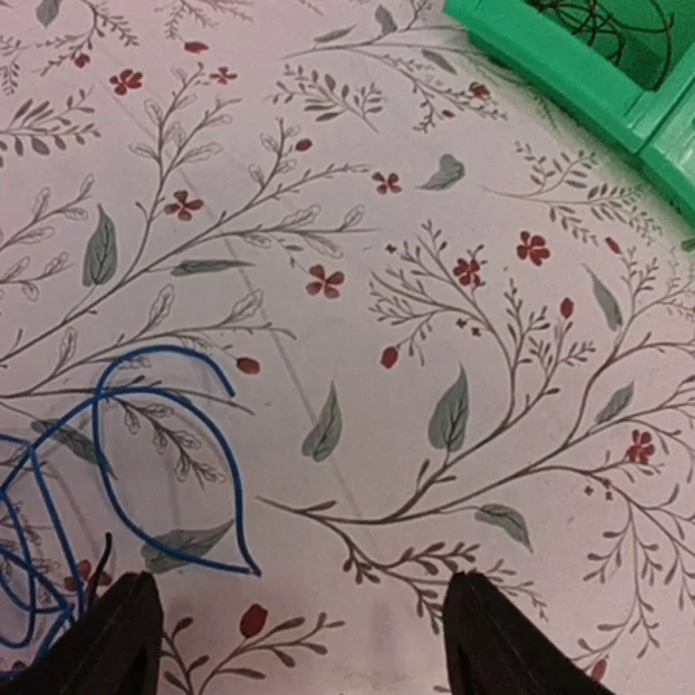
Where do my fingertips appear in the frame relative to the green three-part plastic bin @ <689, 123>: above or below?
below
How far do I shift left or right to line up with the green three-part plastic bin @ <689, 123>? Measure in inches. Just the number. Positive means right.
+7.0
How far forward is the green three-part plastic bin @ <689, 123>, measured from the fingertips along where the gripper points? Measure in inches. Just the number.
5.8
